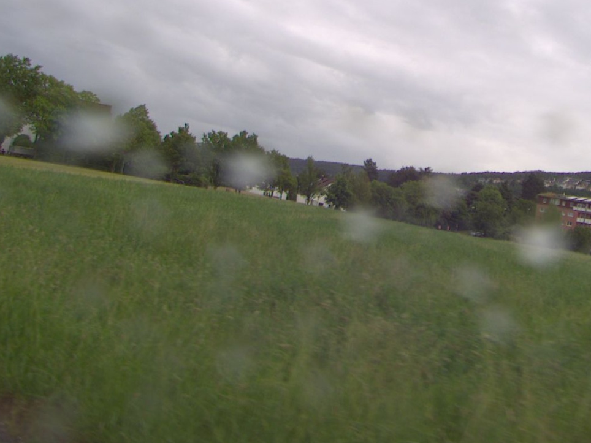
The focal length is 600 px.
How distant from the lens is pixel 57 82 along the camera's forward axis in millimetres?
73346

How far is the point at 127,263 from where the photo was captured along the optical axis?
22.9 ft

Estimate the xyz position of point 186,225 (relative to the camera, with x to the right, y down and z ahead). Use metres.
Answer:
(-1.99, 0.05, 11.82)

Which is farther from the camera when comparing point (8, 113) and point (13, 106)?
point (8, 113)

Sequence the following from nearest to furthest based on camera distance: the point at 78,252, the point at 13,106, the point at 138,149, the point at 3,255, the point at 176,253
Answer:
1. the point at 3,255
2. the point at 78,252
3. the point at 176,253
4. the point at 13,106
5. the point at 138,149

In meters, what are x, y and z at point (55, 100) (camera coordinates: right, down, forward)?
(-26.29, -13.20, 71.89)

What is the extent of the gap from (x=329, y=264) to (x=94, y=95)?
69988 millimetres

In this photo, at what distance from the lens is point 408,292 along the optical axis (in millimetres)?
6881

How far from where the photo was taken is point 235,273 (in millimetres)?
7655

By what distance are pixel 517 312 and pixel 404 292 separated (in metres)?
1.56

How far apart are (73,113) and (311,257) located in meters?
68.1

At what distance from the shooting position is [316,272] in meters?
7.70

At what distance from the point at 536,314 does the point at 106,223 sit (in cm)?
637

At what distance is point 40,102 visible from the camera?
70163 mm

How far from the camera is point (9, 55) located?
72130mm

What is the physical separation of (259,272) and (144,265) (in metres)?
1.60

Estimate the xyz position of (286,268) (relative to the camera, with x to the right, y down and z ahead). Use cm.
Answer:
(-8, 61, 832)

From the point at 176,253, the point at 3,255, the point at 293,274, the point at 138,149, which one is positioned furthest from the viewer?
the point at 138,149

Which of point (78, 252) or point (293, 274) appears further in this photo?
point (293, 274)

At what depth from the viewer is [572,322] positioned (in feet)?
22.8

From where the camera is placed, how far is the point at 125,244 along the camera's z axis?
7656 millimetres

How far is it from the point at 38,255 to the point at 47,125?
69080mm
